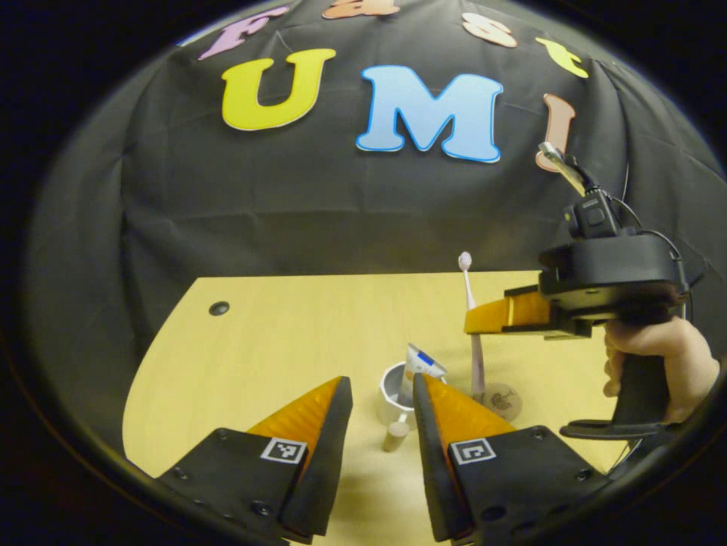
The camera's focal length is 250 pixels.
* **the coaster at x=500, y=400 range from camera (millimeters):** 325
* **range to the cup at x=394, y=390 (millimeters):** 319
* **the desk at x=280, y=334 z distance from camera (millimeters):** 489
* **pixel x=529, y=364 camera range (millimeters):** 375
* **depth reading for pixel x=257, y=371 (millimeters):** 392
* **proximity winner pixel x=432, y=382 vs pixel x=500, y=384:** pixel x=432, y=382
